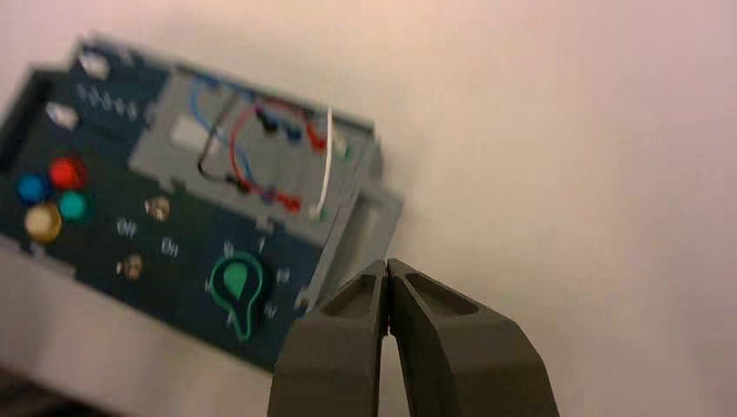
whats closer to the camera the spot at (x=666, y=304) or the spot at (x=358, y=43)
Reply in plain English. Answer: The spot at (x=666, y=304) sits closer.
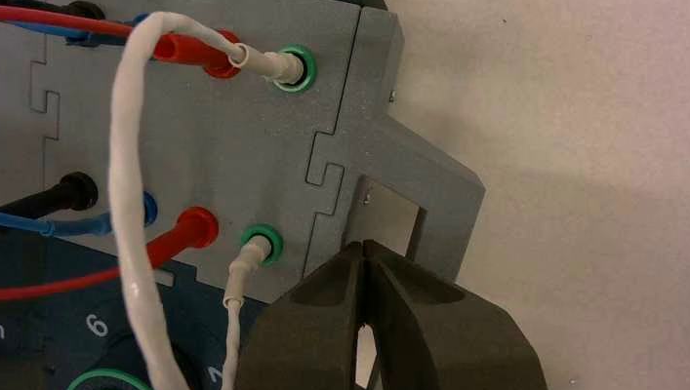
whats closer to the camera the spot at (x=217, y=231) or the spot at (x=367, y=67)
Reply in plain English. Answer: The spot at (x=367, y=67) sits closer.
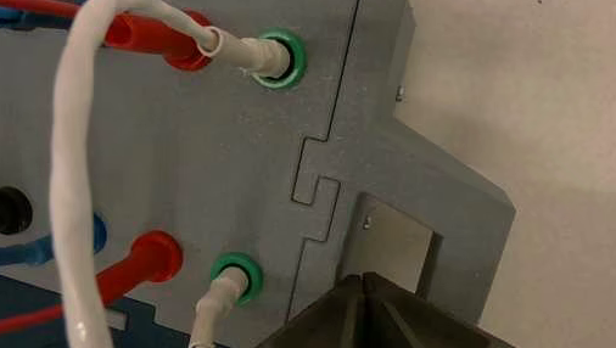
whats closer to the camera the spot at (x=548, y=316) or the spot at (x=275, y=194)
Reply in plain English. Answer: The spot at (x=275, y=194) sits closer.
